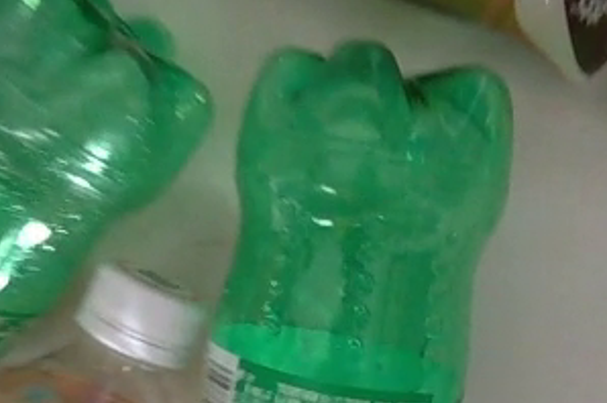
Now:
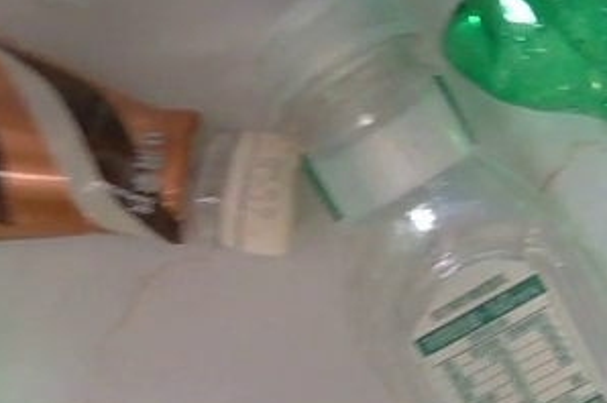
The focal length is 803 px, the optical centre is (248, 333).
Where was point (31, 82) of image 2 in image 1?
out of view
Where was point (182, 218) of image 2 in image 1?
out of view
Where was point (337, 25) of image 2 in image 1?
out of view
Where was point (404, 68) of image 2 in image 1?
out of view
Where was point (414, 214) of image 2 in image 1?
out of view
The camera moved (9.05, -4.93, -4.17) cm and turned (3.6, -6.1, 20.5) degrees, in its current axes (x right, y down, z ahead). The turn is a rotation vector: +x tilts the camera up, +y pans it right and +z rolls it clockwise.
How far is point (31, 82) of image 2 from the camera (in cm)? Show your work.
In image 1: out of view, so can't triangulate
Depth by eye ≈ 20.3 cm
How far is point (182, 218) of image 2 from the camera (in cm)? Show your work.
In image 1: out of view, so can't triangulate
Depth by eye ≈ 20.9 cm
